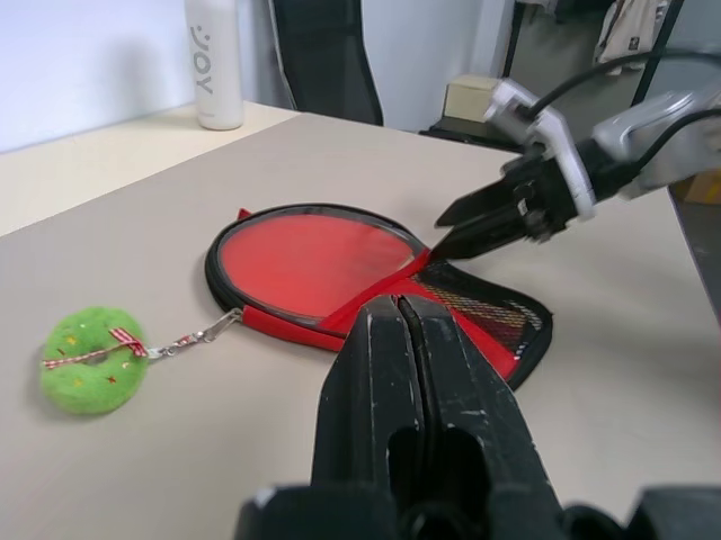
[request] Verify: the surface at column 642, row 412 has smaller depth from the camera than the surface at column 143, row 207.
[reply] yes
[request] Which one's nearer, the surface at column 185, row 367 or the surface at column 381, row 365?
[reply] In the comparison between the surface at column 185, row 367 and the surface at column 381, row 365, the closer to the camera is the surface at column 381, row 365.
[request] Give the 3D distance separating the surface at column 143, row 207 and the surface at column 381, row 365.
[reply] The distance of the surface at column 143, row 207 from the surface at column 381, row 365 is about 44.6 cm.
[request] What depth does the camera see the surface at column 97, row 389 at?
[reply] Along the camera's viewing axis, the surface at column 97, row 389 is 23.9 cm out.
